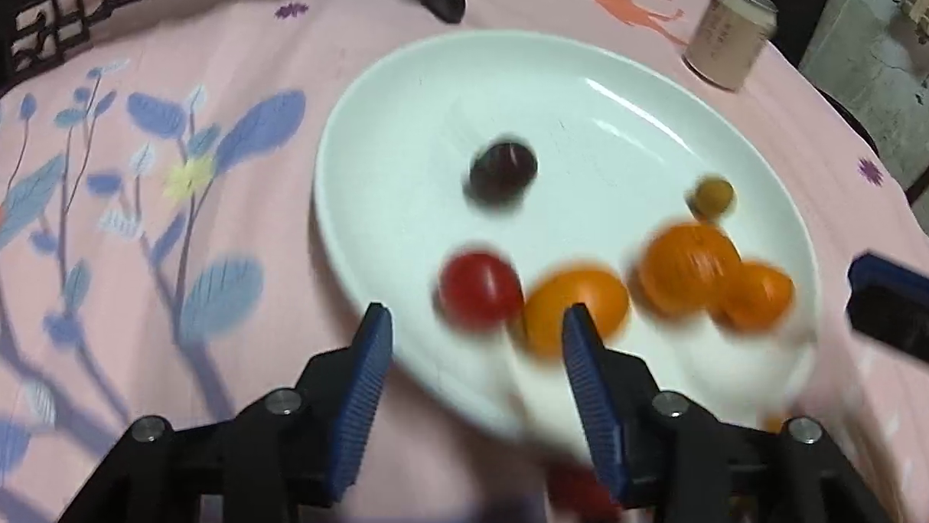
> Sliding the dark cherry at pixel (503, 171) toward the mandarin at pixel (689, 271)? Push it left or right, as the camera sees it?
right
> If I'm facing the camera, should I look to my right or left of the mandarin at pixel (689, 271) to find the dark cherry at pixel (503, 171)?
right
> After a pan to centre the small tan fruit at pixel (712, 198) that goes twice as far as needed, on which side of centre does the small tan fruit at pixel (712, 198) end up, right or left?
left
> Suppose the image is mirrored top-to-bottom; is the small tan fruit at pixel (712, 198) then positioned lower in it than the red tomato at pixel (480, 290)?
yes
